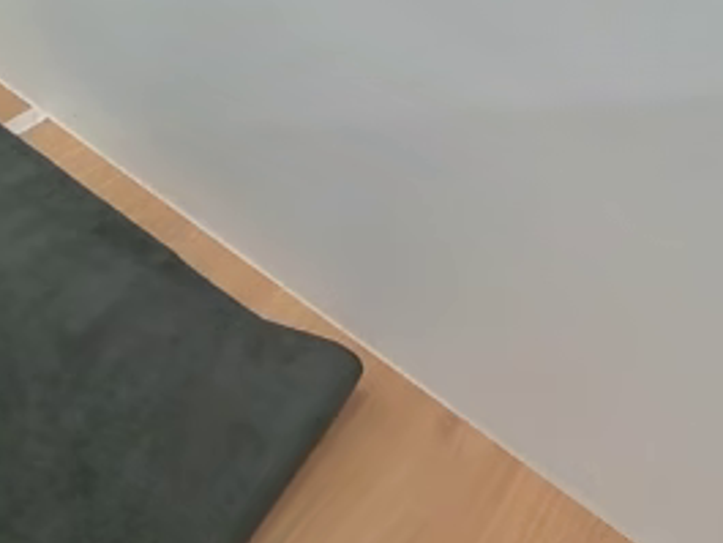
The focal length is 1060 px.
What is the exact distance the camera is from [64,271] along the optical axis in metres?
0.60

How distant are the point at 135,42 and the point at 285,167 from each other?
0.12 meters

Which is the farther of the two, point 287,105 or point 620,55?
point 287,105

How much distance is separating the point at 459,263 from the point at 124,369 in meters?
0.19

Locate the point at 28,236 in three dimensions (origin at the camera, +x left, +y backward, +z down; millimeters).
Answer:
(194, -615, -20)

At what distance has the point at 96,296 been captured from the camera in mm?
597

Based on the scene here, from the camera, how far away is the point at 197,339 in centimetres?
59.7

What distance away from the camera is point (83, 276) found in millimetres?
604

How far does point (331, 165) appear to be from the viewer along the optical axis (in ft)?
1.93

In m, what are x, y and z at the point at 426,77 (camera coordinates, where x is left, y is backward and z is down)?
(-0.032, -0.525, -0.094)

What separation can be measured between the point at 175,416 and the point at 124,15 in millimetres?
236

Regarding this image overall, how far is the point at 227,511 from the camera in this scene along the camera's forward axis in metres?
0.52

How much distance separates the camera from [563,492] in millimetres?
606

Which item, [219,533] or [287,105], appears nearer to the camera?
[219,533]

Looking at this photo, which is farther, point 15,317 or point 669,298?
point 15,317

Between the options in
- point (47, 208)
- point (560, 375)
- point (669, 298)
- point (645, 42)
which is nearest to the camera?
point (645, 42)

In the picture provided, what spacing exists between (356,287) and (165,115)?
0.508ft

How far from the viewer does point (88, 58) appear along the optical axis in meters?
0.65

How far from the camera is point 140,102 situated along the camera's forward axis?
647 millimetres

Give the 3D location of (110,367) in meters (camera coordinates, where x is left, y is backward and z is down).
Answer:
(0.135, -0.565, 0.052)

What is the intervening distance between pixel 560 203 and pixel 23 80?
37.8 cm

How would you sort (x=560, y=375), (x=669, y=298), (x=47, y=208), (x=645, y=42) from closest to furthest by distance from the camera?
(x=645, y=42), (x=669, y=298), (x=560, y=375), (x=47, y=208)

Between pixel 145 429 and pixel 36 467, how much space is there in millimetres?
60
